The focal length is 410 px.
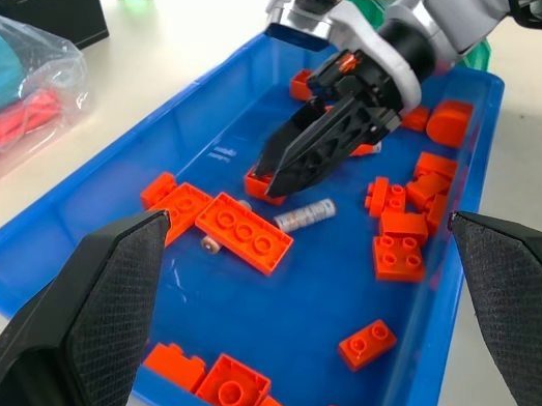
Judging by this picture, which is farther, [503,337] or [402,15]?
[402,15]

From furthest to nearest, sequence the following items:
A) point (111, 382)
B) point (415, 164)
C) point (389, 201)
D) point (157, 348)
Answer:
point (415, 164)
point (389, 201)
point (157, 348)
point (111, 382)

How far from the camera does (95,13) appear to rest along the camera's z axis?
20.39 inches

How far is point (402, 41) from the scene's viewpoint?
0.25 m

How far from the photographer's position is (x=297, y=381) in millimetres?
217

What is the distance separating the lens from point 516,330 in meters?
0.07

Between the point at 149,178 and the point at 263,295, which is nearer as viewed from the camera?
the point at 263,295

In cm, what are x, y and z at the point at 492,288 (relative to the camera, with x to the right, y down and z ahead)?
(4.5, 1.8, 8.3)

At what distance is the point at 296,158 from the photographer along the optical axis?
9.64 inches

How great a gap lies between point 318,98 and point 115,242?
0.802ft

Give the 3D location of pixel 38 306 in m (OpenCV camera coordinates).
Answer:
(-0.035, 0.016, 0.063)

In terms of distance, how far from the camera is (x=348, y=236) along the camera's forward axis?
286mm

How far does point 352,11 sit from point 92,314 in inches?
9.10

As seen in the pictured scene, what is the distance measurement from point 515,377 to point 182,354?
7.29 inches

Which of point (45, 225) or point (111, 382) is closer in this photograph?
point (111, 382)

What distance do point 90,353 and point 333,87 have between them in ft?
0.74

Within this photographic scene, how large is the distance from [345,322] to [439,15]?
19.3 centimetres

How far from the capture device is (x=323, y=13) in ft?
0.78

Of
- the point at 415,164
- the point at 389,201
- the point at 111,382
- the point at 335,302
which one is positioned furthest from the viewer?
the point at 415,164

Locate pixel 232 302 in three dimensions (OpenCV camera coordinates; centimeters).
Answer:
(-2.3, 6.1, 25.1)

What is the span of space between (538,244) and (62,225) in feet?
0.80

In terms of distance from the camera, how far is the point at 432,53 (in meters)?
0.25

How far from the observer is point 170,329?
238 mm
